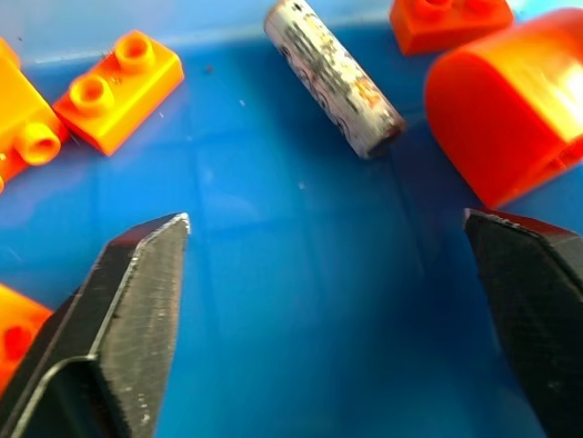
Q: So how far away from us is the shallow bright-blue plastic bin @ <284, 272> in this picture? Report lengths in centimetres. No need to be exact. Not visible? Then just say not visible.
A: approx. 11cm
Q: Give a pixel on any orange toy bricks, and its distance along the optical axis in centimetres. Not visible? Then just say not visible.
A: <121, 90>, 11cm
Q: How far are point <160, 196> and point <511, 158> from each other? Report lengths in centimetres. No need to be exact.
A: approx. 8cm
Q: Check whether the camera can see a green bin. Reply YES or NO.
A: NO
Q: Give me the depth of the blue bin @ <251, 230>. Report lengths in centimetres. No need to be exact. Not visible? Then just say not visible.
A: approx. 11cm
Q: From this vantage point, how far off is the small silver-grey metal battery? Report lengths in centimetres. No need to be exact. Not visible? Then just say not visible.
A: approx. 11cm
